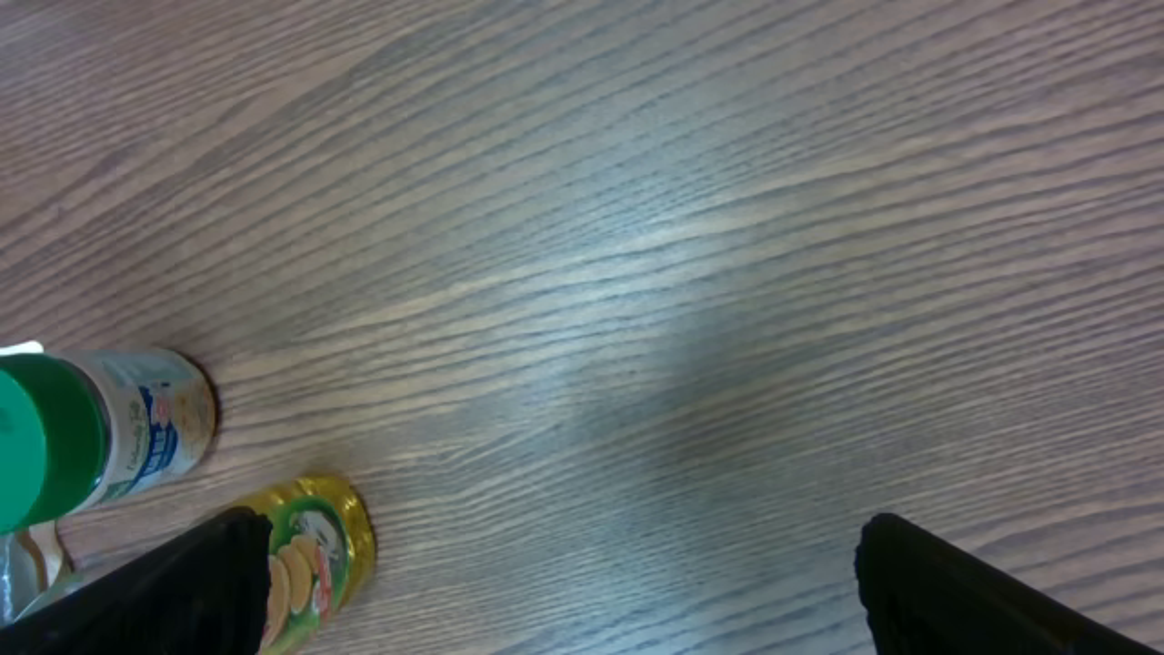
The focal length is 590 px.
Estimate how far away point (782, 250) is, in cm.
25.2
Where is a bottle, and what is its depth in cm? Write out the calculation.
Pixel: (106, 412)
Edge pixels: (105, 351), (108, 500)
Size in the image = √((108 - 105)² + (500 - 351)²) = 149 px
Actual size ≈ 6.1 cm
Depth = focal length · actual size / size in the image = 590 · 6.1 / 149 = 24.2 cm
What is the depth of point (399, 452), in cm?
27.7
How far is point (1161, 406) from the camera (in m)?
0.23
